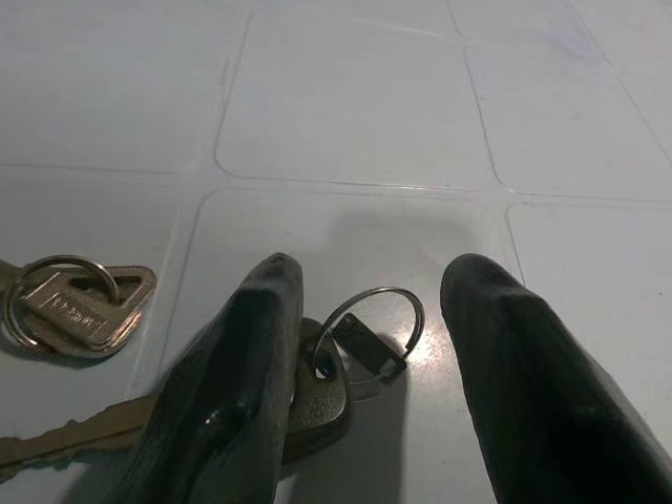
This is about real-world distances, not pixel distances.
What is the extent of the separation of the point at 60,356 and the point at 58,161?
6.2 centimetres

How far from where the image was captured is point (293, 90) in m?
0.171

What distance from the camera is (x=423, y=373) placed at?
0.115 meters

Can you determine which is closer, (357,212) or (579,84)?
(357,212)

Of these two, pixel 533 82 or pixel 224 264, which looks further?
pixel 533 82

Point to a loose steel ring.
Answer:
[374,326]

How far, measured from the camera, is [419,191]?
6.14 inches

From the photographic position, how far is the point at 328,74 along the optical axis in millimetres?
183

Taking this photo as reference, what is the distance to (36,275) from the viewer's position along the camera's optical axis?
0.107 m

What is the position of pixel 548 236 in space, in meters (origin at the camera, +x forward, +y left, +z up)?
(0.160, -0.080, 0.004)

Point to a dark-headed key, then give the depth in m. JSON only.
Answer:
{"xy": [315, 404], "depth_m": 0.095}

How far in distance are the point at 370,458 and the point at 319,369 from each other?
0.080 ft

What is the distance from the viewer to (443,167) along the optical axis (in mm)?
168

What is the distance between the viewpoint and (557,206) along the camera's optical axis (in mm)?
171

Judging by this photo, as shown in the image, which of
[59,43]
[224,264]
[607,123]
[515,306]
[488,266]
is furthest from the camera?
[607,123]

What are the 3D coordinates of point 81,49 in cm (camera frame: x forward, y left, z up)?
(15.7, 9.4, 7.3)

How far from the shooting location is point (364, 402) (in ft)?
0.353

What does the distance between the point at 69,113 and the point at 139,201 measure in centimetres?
4.4

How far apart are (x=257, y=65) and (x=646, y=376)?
0.582 ft
